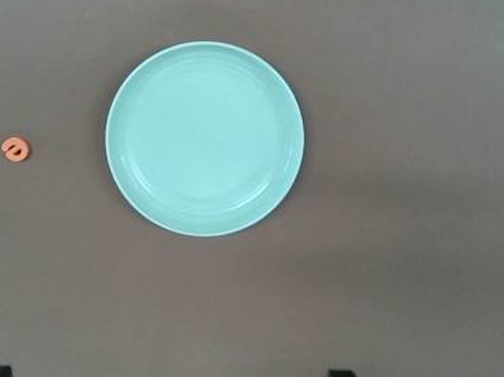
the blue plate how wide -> approx. 19.8cm
